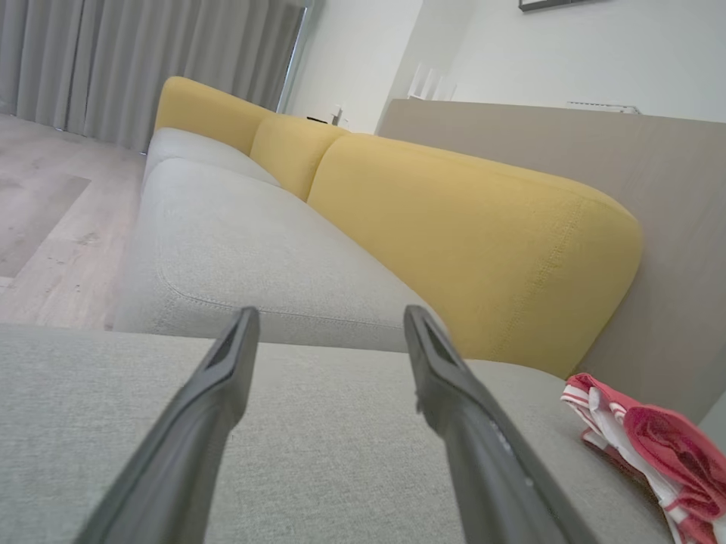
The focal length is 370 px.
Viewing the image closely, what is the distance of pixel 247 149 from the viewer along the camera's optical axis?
2502mm

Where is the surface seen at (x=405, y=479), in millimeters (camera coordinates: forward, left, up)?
(233, -27, -133)

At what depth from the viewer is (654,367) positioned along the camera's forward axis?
77.1 cm

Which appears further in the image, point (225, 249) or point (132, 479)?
point (225, 249)

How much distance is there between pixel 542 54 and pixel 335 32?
1554 millimetres

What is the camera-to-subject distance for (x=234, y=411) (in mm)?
77

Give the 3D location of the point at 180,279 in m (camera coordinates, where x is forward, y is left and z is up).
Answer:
(0.474, 0.245, -0.010)

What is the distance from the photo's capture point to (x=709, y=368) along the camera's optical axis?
2.343ft

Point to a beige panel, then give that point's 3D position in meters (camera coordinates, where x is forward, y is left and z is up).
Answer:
(699, 197), at (0.771, -0.667, 0.148)

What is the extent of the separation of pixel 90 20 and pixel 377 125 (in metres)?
2.425

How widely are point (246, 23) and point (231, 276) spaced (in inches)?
129.48

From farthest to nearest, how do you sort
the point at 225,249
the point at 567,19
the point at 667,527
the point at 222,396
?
the point at 567,19, the point at 225,249, the point at 667,527, the point at 222,396

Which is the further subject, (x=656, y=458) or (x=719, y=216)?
(x=719, y=216)

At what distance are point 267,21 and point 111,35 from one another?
1.207m

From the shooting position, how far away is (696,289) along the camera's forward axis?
2.462 ft

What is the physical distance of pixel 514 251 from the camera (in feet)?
2.346

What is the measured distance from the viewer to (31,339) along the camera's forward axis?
0.234m

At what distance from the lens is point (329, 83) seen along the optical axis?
2.413m
